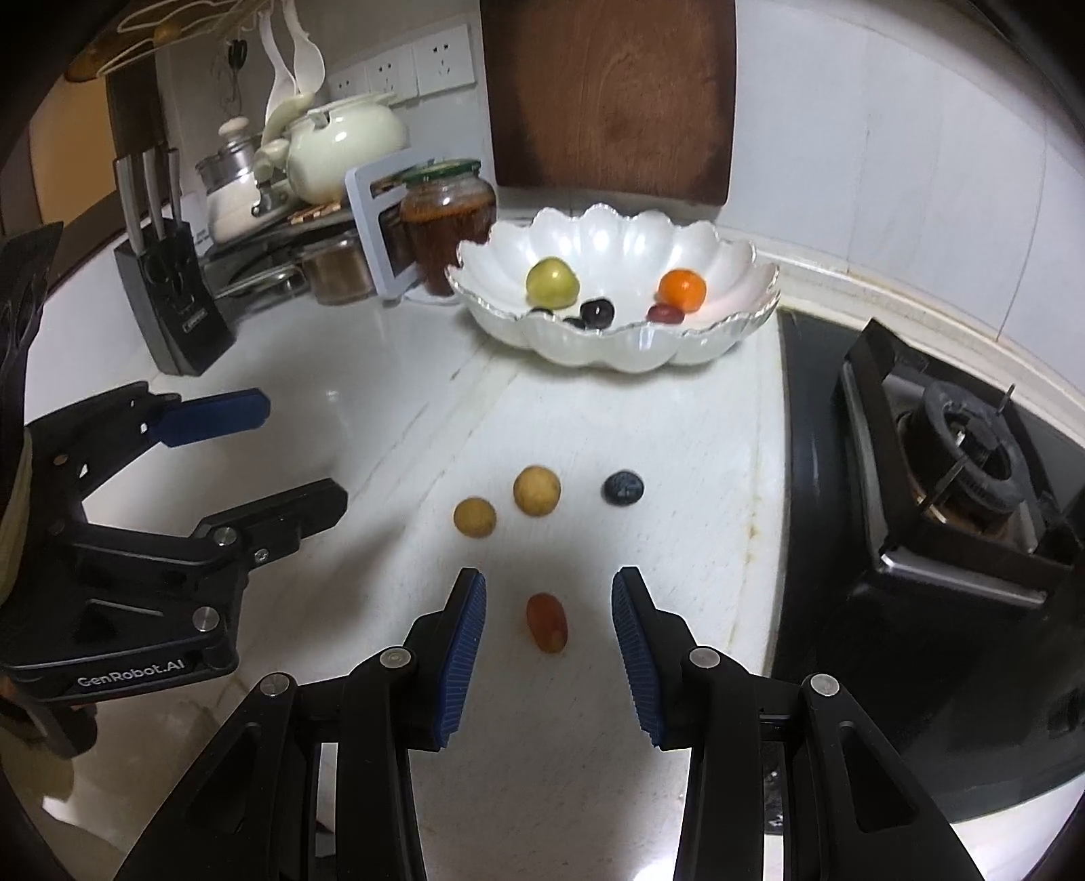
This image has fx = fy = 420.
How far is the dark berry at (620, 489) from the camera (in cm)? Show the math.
True size ≈ 2.3 cm
Edge pixels: (604, 498), (641, 479)
Size in the image = √((641 − 604)² + (498 − 479)²) = 42 px
Distance from the camera = focal length × true size ÷ size in the image = 420 × 2.3 ÷ 42 = 23.0 cm
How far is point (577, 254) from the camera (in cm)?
41.0
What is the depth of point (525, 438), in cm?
27.0
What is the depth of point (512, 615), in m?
0.193
